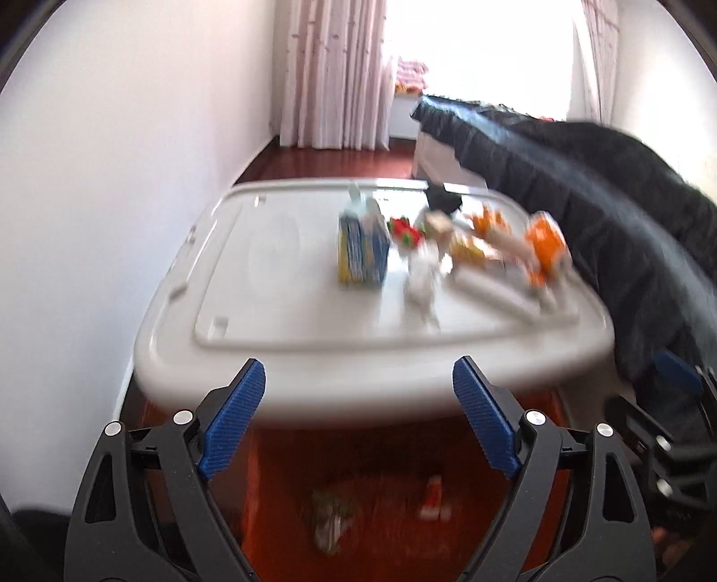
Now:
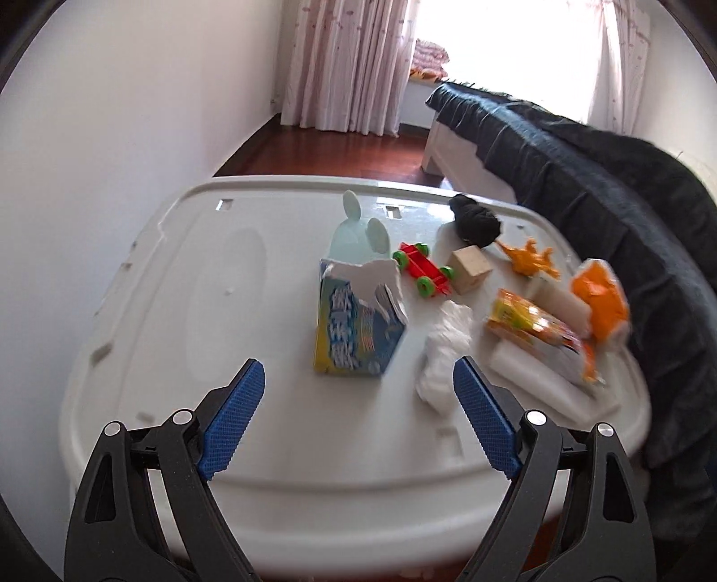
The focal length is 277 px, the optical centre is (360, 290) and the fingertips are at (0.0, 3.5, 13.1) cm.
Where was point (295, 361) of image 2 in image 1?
[325, 282]
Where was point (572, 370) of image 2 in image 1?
[521, 284]
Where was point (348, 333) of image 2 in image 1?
[358, 249]
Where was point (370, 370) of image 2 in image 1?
[373, 277]
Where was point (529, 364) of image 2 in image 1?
[485, 281]
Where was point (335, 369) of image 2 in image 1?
[351, 281]
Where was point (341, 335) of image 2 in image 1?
[355, 250]
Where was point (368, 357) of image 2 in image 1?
[371, 267]
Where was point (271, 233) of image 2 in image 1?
[300, 216]
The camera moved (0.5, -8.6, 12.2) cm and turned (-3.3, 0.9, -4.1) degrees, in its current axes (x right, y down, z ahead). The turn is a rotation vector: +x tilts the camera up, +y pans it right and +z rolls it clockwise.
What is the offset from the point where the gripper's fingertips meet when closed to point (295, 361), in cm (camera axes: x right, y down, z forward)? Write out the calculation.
Match in image 1: (325, 282)
Lens distortion: small
With the camera's turn undone = (325, 282) rotated by (3.3, -0.9, 4.1) degrees = (322, 263)
Shift in y = 263 - 361 = -98 px
Pixels from centre = 263 - 290 = -27 px
Depth = (focal length * move down - pixels from centre * move ahead) / shift = (277 * (-8.6) - (-27) * 12.2) / (-98) = (-2382.2 - (-329.4)) / (-98) = -2052.8 / (-98) = 20.9 cm
Right of the camera: about -5.1 cm
Down from the camera: about 5.6 cm
From the fingertips = (right, down, depth) - fingertips = (-5.1, 5.6, 20.9) - (0.0, 3.5, 13.1) = (-5.1, 2.1, 7.8) cm
Between the fingers? no
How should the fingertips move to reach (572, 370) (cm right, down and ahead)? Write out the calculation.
Match in image 1: (521, 284)
Lens distortion: too large to triangulate
Depth: about 18.6 cm
Right of the camera: about 19.0 cm
Down from the camera: about 7.2 cm
From the fingertips = (right, down, depth) - fingertips = (19.0, 7.2, 18.6) - (0.0, 3.5, 13.1) = (19.0, 3.7, 5.5) cm
Between the fingers? no
